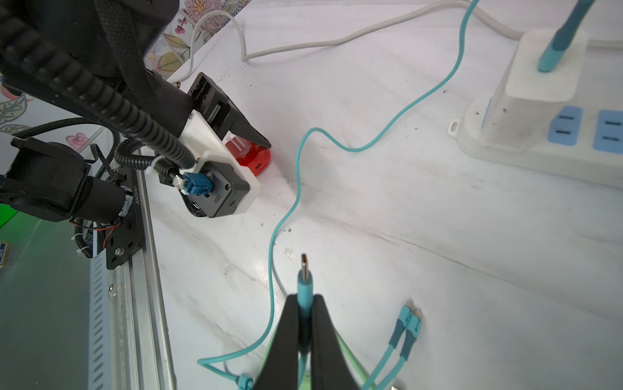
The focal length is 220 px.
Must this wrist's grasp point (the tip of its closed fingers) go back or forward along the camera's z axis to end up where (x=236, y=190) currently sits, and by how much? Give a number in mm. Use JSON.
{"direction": "forward", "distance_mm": 66}

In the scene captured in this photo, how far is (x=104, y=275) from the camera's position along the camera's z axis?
351 millimetres

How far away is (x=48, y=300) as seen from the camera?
0.38 meters

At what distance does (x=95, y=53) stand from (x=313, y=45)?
1.024ft

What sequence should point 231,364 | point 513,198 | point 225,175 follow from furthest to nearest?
point 231,364
point 513,198
point 225,175

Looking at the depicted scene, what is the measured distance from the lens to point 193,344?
0.25 metres

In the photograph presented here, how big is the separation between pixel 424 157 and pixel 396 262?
0.10m

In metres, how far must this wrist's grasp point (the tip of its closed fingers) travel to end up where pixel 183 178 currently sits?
0.12

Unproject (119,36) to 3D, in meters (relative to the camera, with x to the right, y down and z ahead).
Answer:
(-0.094, -0.071, 0.111)

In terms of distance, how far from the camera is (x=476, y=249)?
0.18 meters

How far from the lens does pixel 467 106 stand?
230mm

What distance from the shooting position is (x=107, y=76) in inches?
5.08

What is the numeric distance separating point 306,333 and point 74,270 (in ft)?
1.70

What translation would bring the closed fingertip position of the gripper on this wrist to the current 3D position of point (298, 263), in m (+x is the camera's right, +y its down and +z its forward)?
(-0.007, 0.027, 0.142)

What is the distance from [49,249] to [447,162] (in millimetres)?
721

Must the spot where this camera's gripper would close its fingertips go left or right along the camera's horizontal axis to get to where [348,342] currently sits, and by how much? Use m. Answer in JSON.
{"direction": "right", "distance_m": 0.039}

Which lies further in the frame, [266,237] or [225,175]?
[266,237]

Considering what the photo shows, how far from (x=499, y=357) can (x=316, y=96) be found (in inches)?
12.24

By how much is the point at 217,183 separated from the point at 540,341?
0.824 ft

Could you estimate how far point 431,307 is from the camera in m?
0.18

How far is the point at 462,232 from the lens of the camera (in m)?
0.19

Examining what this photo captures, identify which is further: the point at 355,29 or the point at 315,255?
the point at 355,29

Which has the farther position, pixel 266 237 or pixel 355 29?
pixel 355 29

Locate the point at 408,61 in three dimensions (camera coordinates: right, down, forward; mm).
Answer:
(134, -149, 279)

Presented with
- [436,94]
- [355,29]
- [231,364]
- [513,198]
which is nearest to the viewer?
[513,198]

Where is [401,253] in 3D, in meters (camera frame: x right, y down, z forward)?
(0.091, 0.058, 0.204)

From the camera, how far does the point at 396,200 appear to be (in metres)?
0.22
